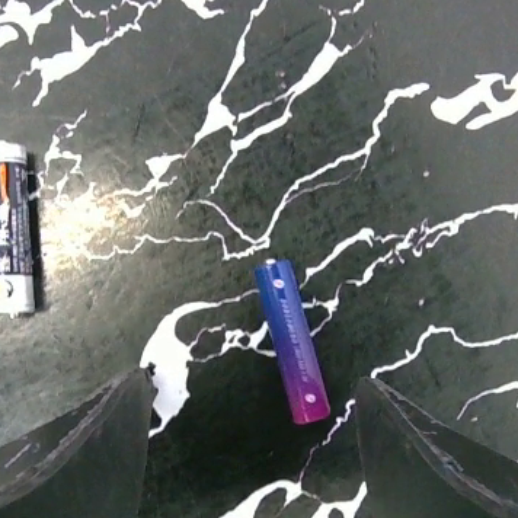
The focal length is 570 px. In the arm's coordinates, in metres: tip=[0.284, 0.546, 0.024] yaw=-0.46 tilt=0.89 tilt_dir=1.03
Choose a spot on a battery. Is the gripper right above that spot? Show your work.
Battery: pixel (280, 291)
Where the gripper would land: (245, 391)
Gap right in the image ≈ 0.009 m
Gap up in the image ≈ 0.027 m
Image right, in the arm's axes = (cos(yaw), sin(yaw)) = (cos(-0.46), sin(-0.46)) = (0.896, -0.444)
Image up, in the arm's axes = (-sin(yaw), cos(yaw)) = (0.444, 0.896)
Move = gap right · image right + gap up · image up = 0.009 · (0.896, -0.444) + 0.027 · (0.444, 0.896) = (0.020, 0.020) m
New position = tip + move = (0.284, 0.546) + (0.020, 0.020) = (0.304, 0.566) m
Length of the move = √(0.020² + 0.020²) = 0.028 m
Lined up (within 0.02 m)? 0.028 ≥ 0.02, so no
